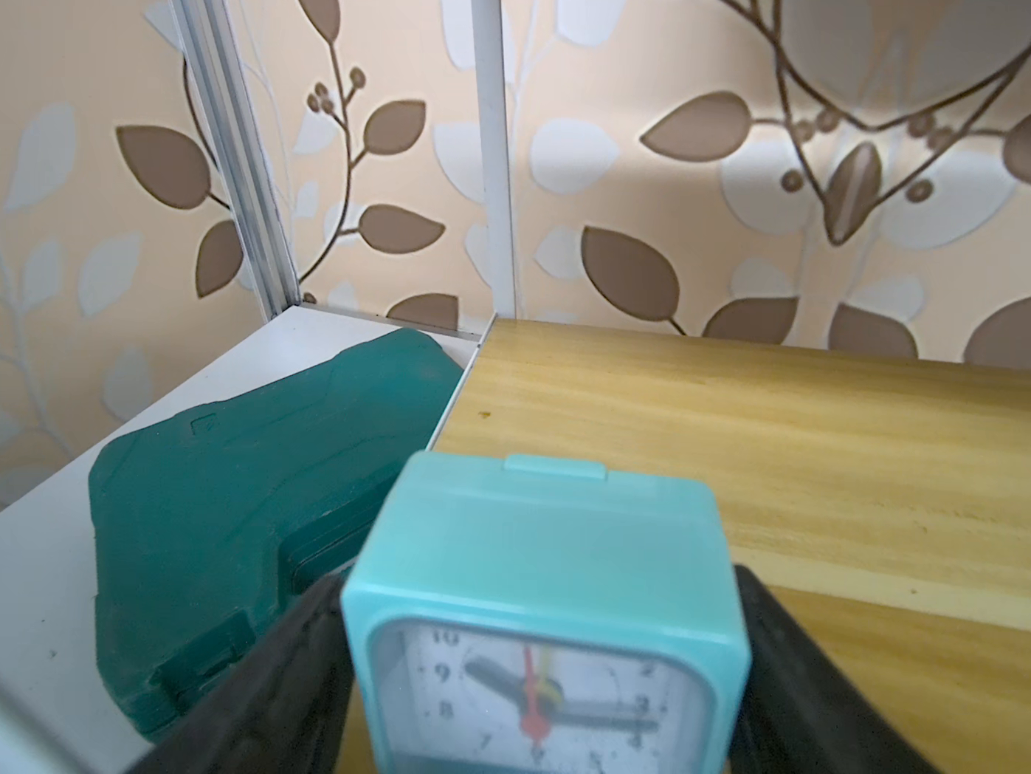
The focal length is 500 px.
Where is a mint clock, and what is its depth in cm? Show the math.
Position in the image: (540, 597)
Edge pixels: (343, 613), (741, 613)
Size in the image = 741 - 343 = 398 px
Real size ≈ 5.6 cm
Distance from the camera = focal length · real size / size in the image = 500 · 5.6 / 398 = 7.0 cm
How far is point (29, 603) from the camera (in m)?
0.30
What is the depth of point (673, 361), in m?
0.22
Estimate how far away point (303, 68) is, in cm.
49.9
